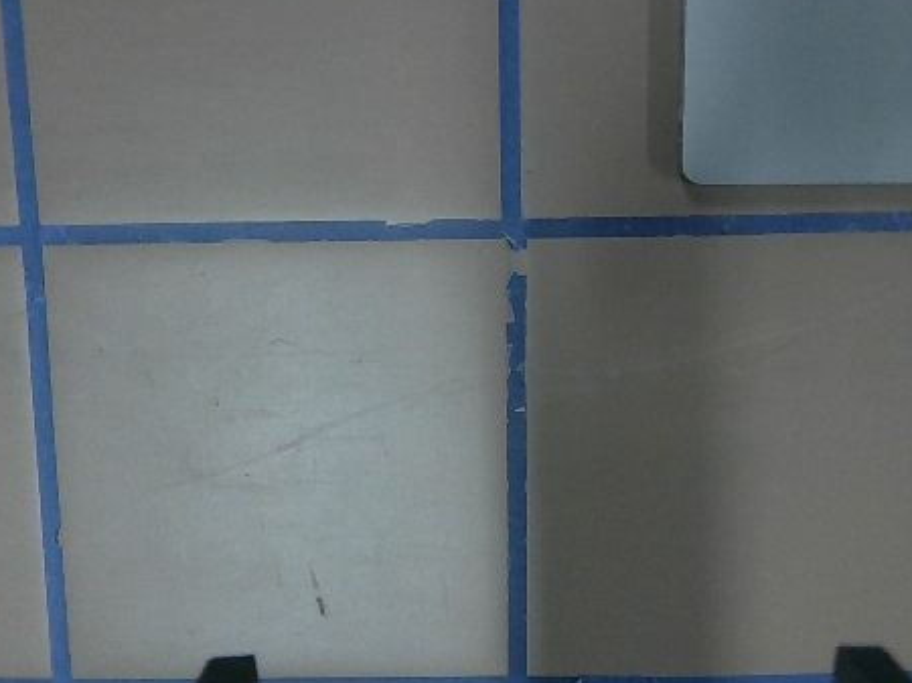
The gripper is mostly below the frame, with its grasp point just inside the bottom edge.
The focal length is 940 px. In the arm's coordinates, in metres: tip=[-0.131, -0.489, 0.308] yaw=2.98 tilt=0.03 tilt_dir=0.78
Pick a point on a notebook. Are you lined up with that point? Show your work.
Notebook: pixel (898, 25)
Going straight down, the gripper lands at: (504, 367)
Error right in the picture ≈ 0.184 m
Error up in the picture ≈ 0.162 m
Picture right, in the arm's axes = (cos(yaw), sin(yaw)) = (cos(2.98), sin(2.98)) = (-0.987, 0.161)
Picture up, in the arm's axes = (-sin(yaw), cos(yaw)) = (-0.161, -0.987)
Move = error right × picture right + error up × picture up = 0.184 × (-0.987, 0.161) + 0.162 × (-0.161, -0.987) = (-0.208, -0.130) m
Goal = tip + move = (-0.131, -0.489) + (-0.208, -0.130) = (-0.339, -0.619) m
Length of the move = √((-0.208)² + (-0.130)²) = 0.245 m
Lined up (within 0.02 m)? 0.245 ≥ 0.02, so no
